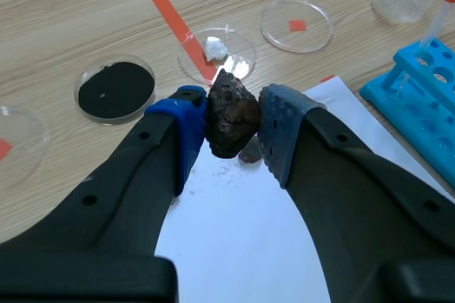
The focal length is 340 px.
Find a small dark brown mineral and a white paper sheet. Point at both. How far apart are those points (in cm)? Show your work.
Small dark brown mineral: at (232, 109), depth ~ 13.0 cm
White paper sheet: at (236, 240), depth ~ 29.1 cm
Difference across the image ~ 11.7 cm
Depth difference = 29.1 - 13.0 = 16.1 cm
Total distance = sqrt(difference across the image**2 + depth difference**2) = sqrt(11.7**2 + 16.1**2) = 19.9 cm
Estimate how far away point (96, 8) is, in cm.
45.7
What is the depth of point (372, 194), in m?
0.08
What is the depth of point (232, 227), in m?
0.30
